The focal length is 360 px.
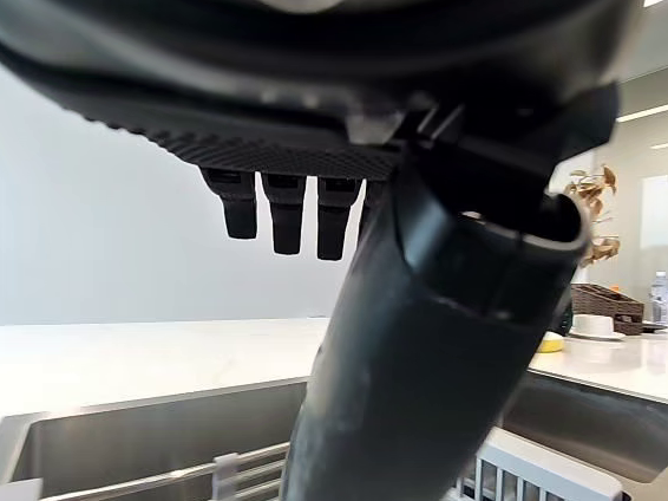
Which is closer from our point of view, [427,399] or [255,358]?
[427,399]

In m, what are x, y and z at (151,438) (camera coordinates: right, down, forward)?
(-0.182, 0.187, 0.361)

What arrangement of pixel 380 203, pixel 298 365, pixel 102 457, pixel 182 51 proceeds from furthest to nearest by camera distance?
pixel 298 365 → pixel 102 457 → pixel 380 203 → pixel 182 51

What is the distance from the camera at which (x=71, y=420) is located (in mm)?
341

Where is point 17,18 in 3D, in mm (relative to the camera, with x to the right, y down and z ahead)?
(-38, -28, 44)

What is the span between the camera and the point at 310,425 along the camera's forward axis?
0.078m

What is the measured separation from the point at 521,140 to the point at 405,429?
52mm

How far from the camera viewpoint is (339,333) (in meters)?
0.071

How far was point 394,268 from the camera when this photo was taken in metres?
0.058

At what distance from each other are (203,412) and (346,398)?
0.394 metres

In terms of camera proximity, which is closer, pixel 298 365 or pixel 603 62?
pixel 603 62

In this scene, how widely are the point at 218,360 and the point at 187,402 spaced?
169mm

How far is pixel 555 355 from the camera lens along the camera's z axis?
0.701 m

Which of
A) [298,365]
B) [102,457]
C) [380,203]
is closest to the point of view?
[380,203]

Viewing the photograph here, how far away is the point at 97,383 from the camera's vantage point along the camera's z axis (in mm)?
478

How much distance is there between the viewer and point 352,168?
8.2 centimetres

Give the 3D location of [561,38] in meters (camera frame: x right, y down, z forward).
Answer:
(0.028, -0.026, 0.044)

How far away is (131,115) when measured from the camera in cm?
5.6

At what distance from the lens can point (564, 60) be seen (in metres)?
0.046

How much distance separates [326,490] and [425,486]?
2.2 cm

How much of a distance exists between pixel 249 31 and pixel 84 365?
64.0cm

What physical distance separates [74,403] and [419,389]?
490 millimetres

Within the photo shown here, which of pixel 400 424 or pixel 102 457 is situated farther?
pixel 102 457
